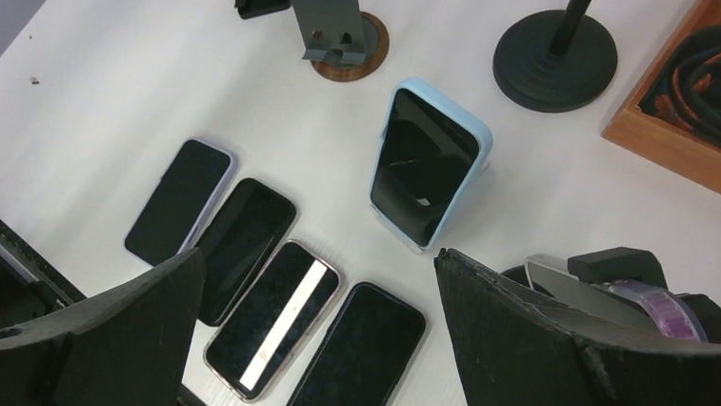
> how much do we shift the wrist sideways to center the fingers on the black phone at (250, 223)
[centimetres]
left: 7.4 cm
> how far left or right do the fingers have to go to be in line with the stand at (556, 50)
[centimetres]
right: 22.6 cm
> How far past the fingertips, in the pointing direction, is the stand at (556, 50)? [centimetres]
28.7 cm
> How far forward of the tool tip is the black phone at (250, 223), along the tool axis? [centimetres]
18.0 cm
